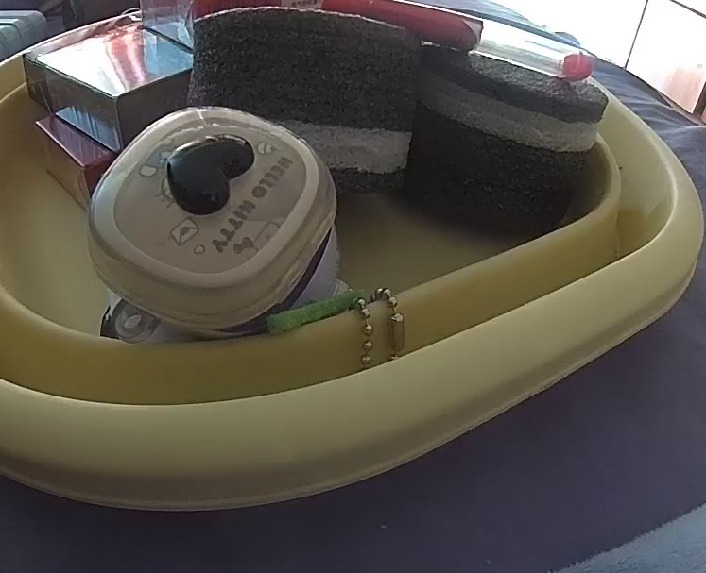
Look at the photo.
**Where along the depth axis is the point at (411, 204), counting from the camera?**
Somewhere near 22.4 cm.

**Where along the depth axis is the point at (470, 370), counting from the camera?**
Somewhere near 11.5 cm.

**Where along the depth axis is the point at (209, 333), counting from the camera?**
Somewhere near 13.2 cm.

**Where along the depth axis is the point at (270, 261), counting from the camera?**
Somewhere near 12.7 cm.

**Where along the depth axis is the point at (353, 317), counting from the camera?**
Somewhere near 13.6 cm.

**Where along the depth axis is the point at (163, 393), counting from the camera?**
Somewhere near 12.8 cm.

